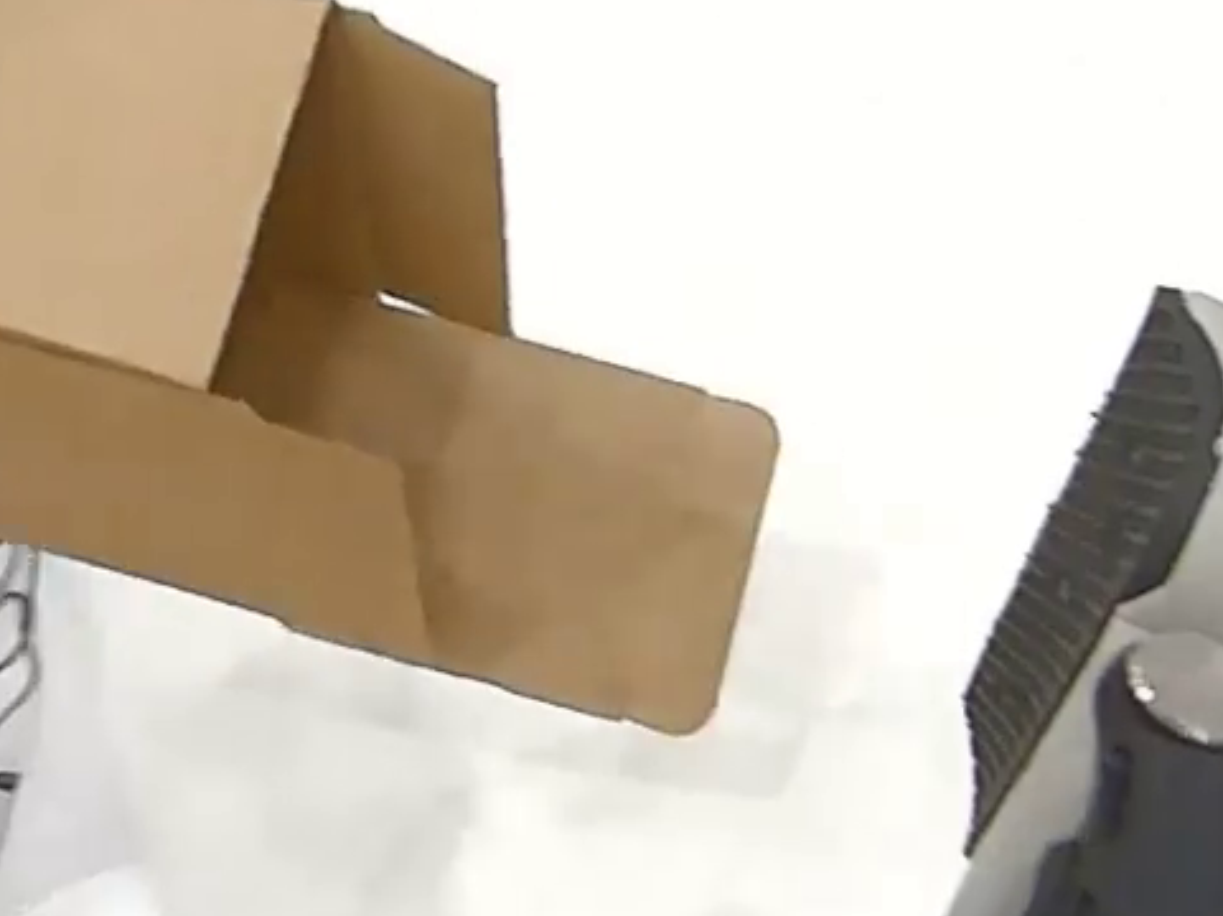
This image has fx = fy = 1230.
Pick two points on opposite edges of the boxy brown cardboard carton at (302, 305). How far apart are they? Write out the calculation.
True span ≈ 12.8 cm
Edges: (217, 596), (383, 32)
Span in pixels = √((383 − 217)² + (596 − 32)²) = 588 px
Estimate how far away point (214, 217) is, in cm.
22.7
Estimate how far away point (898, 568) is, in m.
0.34
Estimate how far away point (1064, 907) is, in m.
0.07
